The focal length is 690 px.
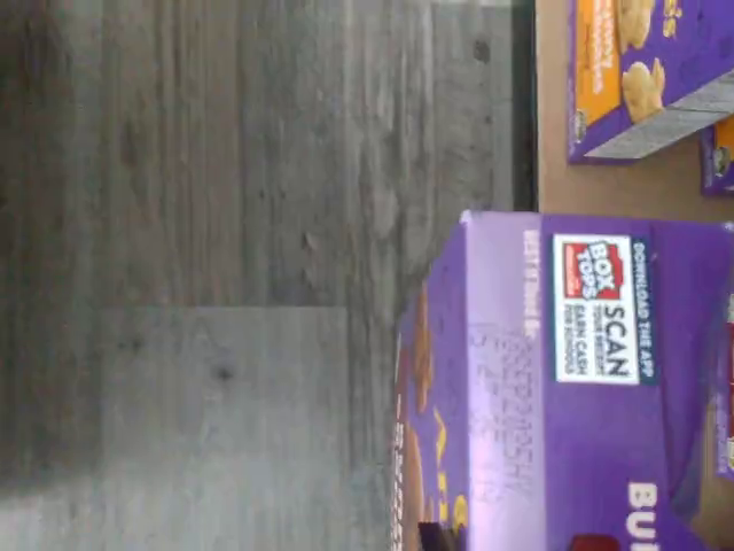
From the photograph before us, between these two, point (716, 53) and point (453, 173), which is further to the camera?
point (453, 173)

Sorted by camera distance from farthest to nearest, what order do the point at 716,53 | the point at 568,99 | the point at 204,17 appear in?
1. the point at 204,17
2. the point at 568,99
3. the point at 716,53

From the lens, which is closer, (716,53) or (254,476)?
(716,53)

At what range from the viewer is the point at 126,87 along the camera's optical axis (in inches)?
21.08

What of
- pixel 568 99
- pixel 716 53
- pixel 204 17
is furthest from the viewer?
pixel 204 17

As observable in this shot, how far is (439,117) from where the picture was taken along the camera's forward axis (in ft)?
1.86

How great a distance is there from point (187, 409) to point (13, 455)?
128 millimetres

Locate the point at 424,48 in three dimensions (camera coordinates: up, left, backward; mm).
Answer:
(196, -39, -569)

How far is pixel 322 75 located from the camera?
0.56 metres

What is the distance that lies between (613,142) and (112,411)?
403 millimetres

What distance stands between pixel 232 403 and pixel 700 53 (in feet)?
1.27

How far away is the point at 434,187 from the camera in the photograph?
1.849 ft

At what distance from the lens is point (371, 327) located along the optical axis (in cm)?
55.0

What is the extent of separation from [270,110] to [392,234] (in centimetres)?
13.8

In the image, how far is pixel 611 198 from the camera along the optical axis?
0.51m

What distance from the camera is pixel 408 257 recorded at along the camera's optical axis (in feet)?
1.83

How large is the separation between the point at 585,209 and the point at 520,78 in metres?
0.14

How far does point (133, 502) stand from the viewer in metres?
0.52

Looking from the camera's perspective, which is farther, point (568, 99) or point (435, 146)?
point (435, 146)

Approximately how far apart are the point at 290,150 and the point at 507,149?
0.18 meters

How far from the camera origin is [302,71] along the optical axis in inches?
21.82

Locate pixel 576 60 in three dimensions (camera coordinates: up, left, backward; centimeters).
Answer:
(16.0, -14.0, -48.9)

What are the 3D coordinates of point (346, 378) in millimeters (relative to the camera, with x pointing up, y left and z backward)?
(-71, 24, -545)
